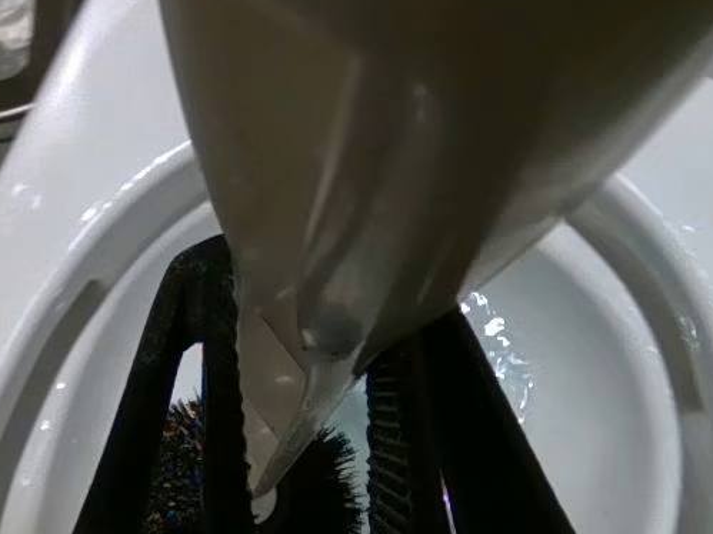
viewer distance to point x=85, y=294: 15.9 inches
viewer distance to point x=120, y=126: 15.1 inches
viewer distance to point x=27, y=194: 14.9 inches
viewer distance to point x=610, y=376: 17.8 inches
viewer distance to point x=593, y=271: 17.4 inches
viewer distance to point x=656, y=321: 16.8 inches
